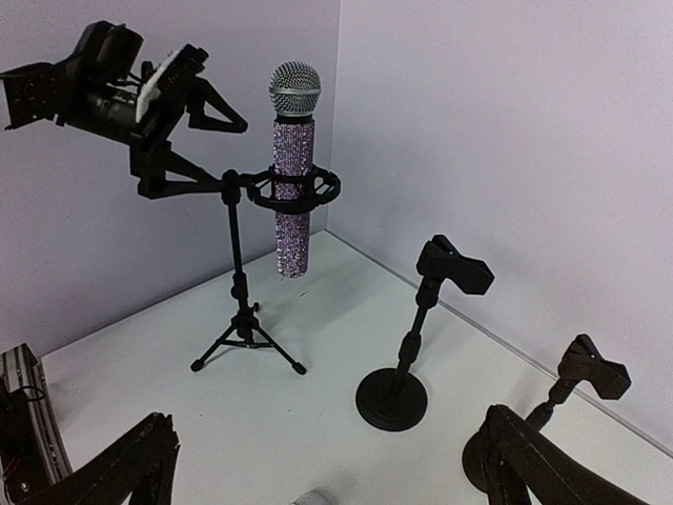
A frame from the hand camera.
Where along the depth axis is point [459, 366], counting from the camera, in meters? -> 0.575
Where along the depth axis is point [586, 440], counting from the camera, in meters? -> 0.435
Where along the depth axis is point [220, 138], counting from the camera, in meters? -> 0.609
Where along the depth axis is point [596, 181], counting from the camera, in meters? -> 0.421
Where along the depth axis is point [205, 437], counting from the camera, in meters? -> 0.446
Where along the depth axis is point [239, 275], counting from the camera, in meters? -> 0.485
